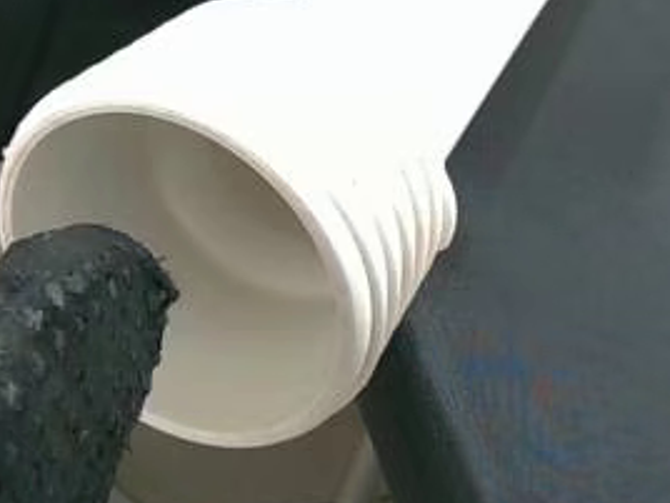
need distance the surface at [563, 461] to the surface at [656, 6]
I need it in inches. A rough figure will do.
Looks like 8 in.
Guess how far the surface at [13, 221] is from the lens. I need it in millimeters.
Approximately 160 mm.
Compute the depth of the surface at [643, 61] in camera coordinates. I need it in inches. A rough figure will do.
Looks like 12 in.
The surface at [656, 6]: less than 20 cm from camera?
no
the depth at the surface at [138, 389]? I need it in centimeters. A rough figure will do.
The camera is 10 cm from the surface at [138, 389].
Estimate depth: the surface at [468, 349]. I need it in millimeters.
The surface at [468, 349] sits about 192 mm away.
